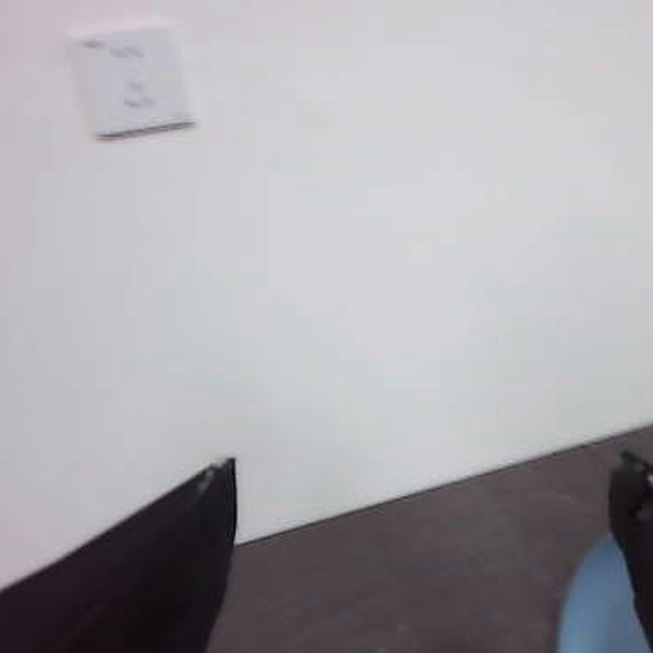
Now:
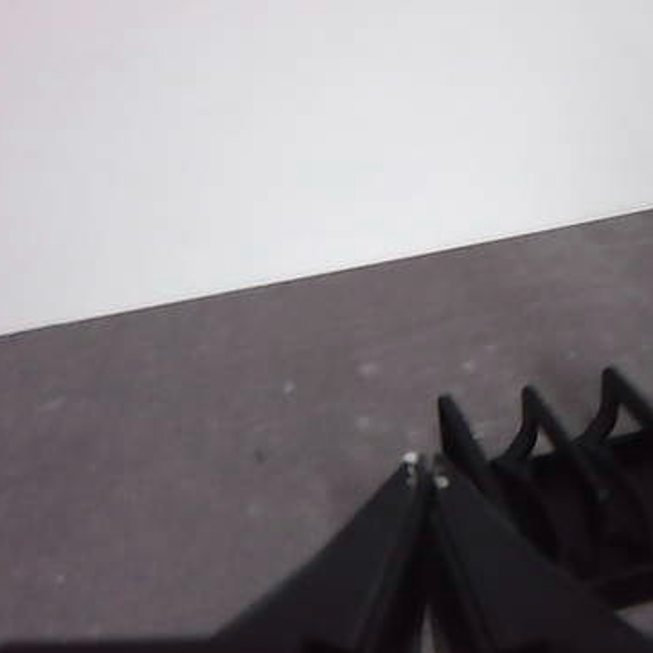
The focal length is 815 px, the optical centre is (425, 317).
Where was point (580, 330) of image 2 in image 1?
[476, 605]
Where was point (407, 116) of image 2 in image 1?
[326, 406]
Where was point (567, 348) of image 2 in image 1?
[465, 627]
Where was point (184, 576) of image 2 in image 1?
out of view
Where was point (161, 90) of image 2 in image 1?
[113, 410]
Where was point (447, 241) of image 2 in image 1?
[365, 500]
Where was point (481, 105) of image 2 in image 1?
[389, 391]
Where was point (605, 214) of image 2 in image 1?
[501, 464]
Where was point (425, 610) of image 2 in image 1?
on the gripper
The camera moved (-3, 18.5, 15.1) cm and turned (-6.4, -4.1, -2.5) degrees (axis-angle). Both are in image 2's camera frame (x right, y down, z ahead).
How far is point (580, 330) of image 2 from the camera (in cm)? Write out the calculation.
In image 1: (476, 605)
Lens distortion: small
Without the rotation = (476, 605) rotated by (6.4, 4.1, 2.5) degrees = (522, 511)
Disparity in y = 511 - 330 = 181 px
Pixels from centre = 511 - 317 = 194 px
Depth = (focal length * move down - pixels from centre * move ahead) / disparity = (815 * 18.5 - 194 * 15.1) / 181 = (15077.5 - 2929.4) / 181 = 12148.1 / 181 = 67.1 cm
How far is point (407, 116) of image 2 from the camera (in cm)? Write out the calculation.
In image 1: (326, 406)
Lens distortion: small
Without the rotation = (326, 406) rotated by (6.4, 4.1, 2.5) degrees = (383, 311)
Disparity in y = 311 - 116 = 195 px
Pixels from centre = 311 - 317 = -6 px
Depth = (focal length * move down - pixels from centre * move ahead) / disparity = (815 * 18.5 - (-6) * 15.1) / 195 = (15077.5 - (-90.6)) / 195 = 15168.1 / 195 = 77.8 cm
